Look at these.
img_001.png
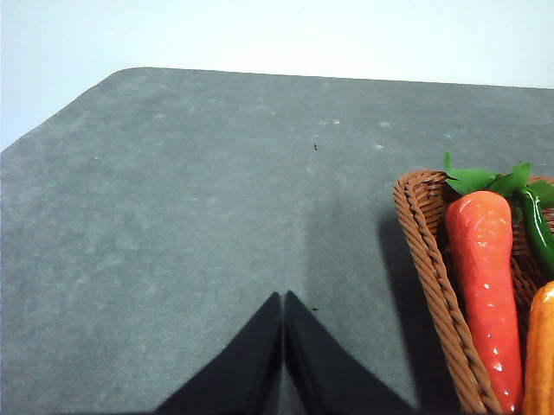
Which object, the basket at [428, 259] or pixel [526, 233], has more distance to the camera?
Pixel [526, 233] is deeper.
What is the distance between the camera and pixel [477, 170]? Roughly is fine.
Pixel [477, 170] sits about 31 cm away.
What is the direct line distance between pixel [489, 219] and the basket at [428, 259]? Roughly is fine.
7 cm
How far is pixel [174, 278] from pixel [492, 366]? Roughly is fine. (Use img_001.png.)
Just about 21 cm.
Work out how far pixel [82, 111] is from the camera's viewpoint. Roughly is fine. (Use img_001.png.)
55 cm from the camera.
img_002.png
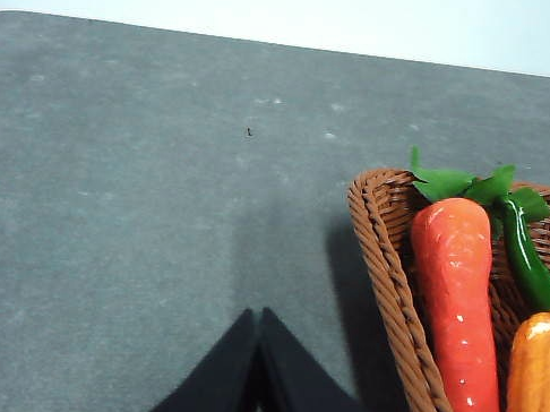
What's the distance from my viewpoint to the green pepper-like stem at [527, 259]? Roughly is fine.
30 cm.
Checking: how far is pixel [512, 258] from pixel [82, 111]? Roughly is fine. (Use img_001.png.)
roughly 54 cm
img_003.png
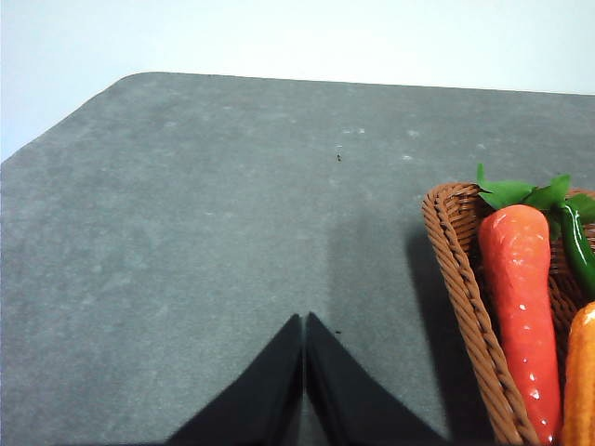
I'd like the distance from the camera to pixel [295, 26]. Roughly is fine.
It's 68 cm away.
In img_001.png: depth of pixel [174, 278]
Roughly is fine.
Close to 29 cm.
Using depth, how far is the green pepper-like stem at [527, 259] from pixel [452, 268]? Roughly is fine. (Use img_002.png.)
Approximately 7 cm.
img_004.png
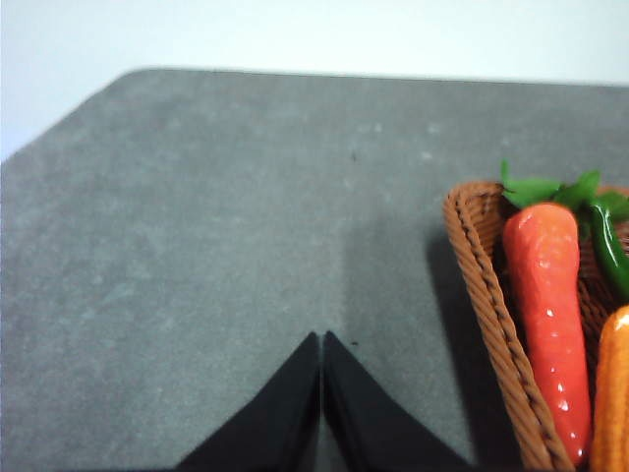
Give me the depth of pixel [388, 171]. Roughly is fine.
Approximately 46 cm.
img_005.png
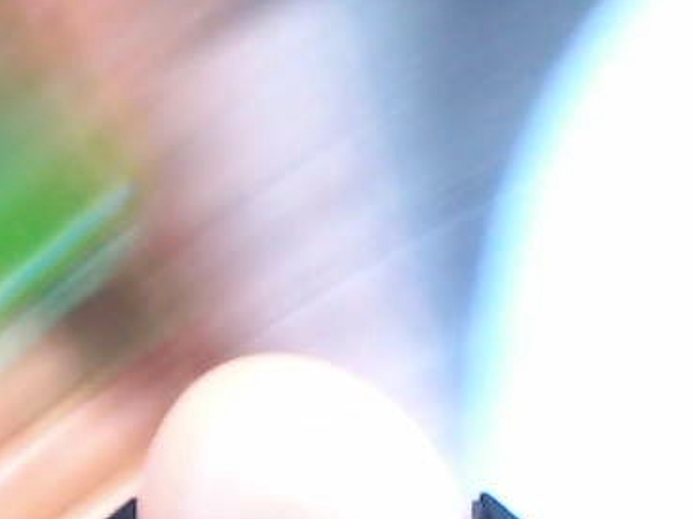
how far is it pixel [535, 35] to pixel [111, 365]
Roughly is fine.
It's about 16 cm.
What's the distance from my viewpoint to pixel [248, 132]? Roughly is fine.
Approximately 22 cm.
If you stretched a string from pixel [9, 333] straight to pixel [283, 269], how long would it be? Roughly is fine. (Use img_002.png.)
About 16 cm.
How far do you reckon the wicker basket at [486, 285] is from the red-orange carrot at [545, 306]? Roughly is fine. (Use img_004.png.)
Just about 4 cm.
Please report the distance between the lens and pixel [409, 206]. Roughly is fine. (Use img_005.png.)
Around 24 cm.
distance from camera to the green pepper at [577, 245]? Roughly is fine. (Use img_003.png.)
28 cm, roughly.
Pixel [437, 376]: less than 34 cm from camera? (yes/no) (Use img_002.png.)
Yes.
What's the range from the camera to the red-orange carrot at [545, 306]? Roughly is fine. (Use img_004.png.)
24 cm.
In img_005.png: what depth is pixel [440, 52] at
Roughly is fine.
25 cm, roughly.
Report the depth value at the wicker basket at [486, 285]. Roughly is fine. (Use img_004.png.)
Approximately 22 cm.
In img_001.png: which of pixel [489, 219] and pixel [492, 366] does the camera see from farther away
Pixel [489, 219], I'd say.
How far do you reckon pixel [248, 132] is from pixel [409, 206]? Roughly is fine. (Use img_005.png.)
That's roughly 5 cm.
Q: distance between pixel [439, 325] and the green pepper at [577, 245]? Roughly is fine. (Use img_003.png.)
11 cm or so.
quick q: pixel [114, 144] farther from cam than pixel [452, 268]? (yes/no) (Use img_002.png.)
Yes.
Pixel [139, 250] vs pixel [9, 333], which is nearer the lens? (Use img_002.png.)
Pixel [9, 333], I think.
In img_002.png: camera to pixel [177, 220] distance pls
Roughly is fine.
Somewhere near 36 cm.
